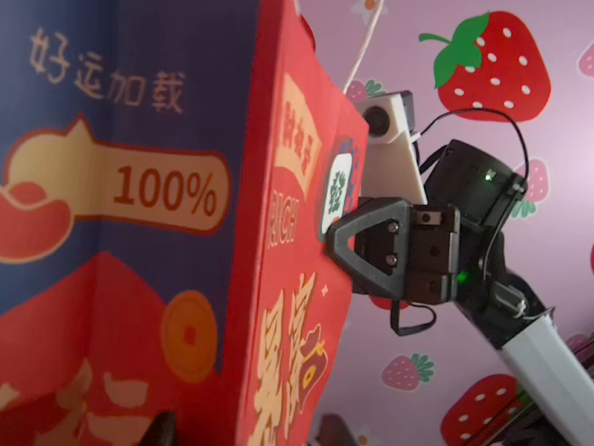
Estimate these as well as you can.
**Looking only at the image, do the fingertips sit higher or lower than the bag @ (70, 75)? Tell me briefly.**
In the image, the fingertips appear lower than the bag @ (70, 75).

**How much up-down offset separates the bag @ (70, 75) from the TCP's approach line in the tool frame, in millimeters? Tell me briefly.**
71mm up in the tool frame.

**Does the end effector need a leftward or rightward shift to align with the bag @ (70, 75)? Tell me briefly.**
From what I can see, left.

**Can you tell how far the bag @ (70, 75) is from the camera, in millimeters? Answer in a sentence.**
The bag @ (70, 75) sits about 85mm away.

